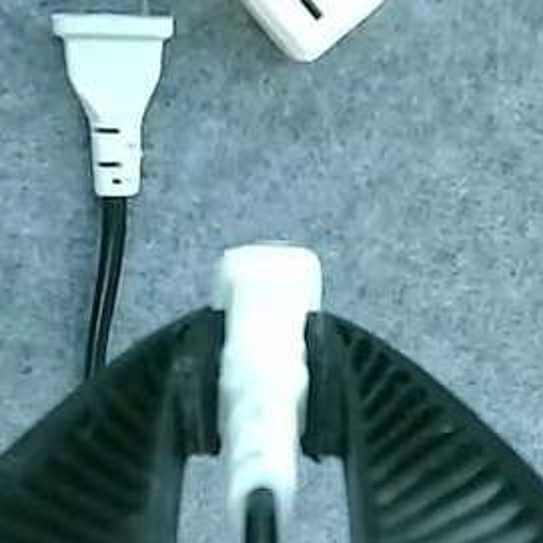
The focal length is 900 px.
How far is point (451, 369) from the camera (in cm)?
22.8
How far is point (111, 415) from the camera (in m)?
0.10
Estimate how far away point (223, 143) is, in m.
0.20
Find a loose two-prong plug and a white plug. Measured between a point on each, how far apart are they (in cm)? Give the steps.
Loose two-prong plug: pixel (113, 83), depth ≈ 18.8 cm
White plug: pixel (265, 293), depth ≈ 12.5 cm
Gap across the image ≈ 5.0 cm
Depth gap = 18.8 − 12.5 = 6.3 cm
Straight-line distance = √(gap across the image² + depth gap²) = √(5.0² + 6.3²) = 8.0 cm
